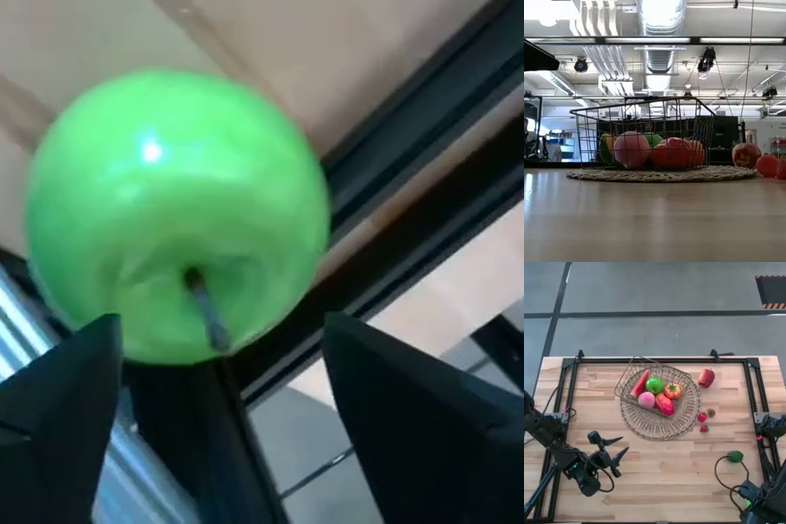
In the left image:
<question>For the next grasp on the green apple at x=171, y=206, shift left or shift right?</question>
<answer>left</answer>
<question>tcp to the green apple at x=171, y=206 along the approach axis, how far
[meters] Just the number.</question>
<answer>0.017</answer>
